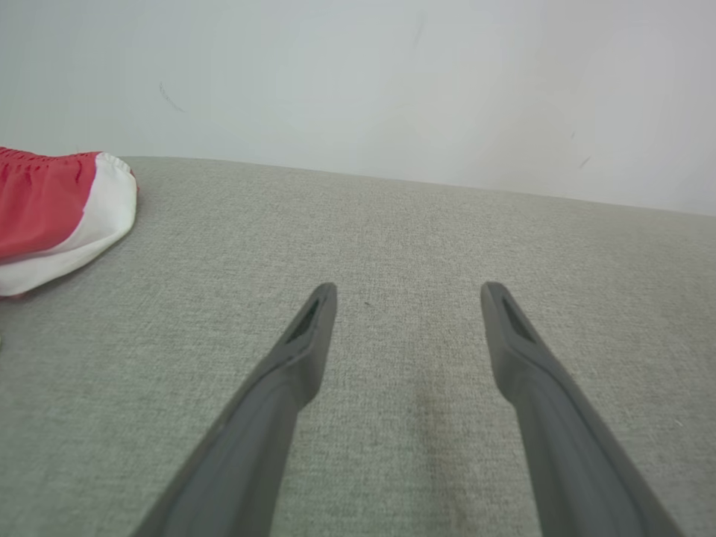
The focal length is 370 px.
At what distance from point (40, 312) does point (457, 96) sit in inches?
17.45

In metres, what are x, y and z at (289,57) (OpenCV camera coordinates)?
(-0.081, -0.250, 0.433)

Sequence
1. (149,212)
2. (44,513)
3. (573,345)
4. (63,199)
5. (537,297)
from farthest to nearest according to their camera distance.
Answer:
(149,212) → (63,199) → (537,297) → (573,345) → (44,513)

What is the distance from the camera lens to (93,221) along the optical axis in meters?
0.210

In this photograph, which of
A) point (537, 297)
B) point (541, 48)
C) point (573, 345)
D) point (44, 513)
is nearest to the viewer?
point (44, 513)

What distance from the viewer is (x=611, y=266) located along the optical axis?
214mm

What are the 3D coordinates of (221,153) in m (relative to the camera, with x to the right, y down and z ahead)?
(-0.181, -0.154, 0.502)

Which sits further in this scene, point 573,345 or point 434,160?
point 434,160

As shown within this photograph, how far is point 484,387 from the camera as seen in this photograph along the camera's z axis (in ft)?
0.462

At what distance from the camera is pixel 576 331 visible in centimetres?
16.6

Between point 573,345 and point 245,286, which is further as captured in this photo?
point 245,286

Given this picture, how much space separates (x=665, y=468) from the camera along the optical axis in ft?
0.378

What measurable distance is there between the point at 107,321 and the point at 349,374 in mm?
107

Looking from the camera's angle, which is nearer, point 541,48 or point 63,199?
point 63,199

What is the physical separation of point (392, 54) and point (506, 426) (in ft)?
1.402

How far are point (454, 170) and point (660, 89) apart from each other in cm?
28.3

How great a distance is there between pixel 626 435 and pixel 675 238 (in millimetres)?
221

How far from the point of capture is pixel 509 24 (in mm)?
392

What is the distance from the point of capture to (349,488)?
11.4cm

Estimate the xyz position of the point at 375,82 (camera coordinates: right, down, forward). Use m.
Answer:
(0.021, -0.228, 0.439)

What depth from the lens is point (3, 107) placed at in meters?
0.490

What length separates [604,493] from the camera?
49 millimetres
